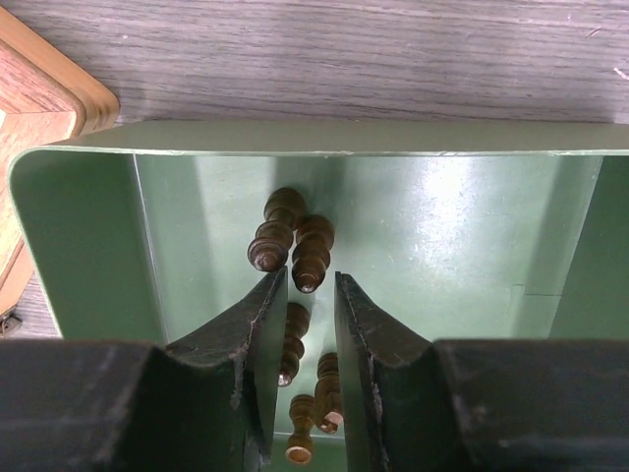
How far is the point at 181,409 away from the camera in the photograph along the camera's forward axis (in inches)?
1.74

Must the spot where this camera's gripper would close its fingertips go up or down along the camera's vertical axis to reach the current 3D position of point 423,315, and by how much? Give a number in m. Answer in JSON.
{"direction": "down", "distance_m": 0.020}

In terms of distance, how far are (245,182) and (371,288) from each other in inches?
2.94

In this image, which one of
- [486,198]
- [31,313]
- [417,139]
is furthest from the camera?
[31,313]

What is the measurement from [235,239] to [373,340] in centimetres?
10.6

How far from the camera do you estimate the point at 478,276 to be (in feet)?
0.563

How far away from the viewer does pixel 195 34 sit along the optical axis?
140mm

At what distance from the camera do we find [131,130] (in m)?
0.127

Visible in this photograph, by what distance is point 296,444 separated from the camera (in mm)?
184

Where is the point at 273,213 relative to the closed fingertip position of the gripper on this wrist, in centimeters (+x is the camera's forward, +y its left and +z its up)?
(0.2, 1.4, 2.6)

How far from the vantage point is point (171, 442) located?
0.137 feet

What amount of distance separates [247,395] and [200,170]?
11.5cm

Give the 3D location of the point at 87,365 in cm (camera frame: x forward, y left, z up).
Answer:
(3.3, 2.0, -1.1)

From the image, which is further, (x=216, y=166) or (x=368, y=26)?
(x=216, y=166)

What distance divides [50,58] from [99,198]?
52 millimetres

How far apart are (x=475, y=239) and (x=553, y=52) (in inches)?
2.92

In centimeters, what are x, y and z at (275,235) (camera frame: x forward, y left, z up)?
(13.4, 1.4, 0.0)

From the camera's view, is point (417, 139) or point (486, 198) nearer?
point (417, 139)

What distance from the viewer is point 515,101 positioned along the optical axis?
14.1 cm

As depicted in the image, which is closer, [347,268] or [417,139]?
[417,139]

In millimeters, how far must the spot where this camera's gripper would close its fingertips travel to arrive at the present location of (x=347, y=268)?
31

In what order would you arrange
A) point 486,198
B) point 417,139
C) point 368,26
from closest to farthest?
1. point 417,139
2. point 368,26
3. point 486,198

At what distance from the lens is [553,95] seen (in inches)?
5.48

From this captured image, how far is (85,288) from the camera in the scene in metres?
0.137

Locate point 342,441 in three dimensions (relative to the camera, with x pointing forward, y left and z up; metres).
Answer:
(0.219, -0.015, -0.118)

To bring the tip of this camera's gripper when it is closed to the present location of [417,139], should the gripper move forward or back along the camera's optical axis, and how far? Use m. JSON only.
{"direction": "back", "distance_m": 0.042}

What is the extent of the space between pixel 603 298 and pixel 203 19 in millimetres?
181
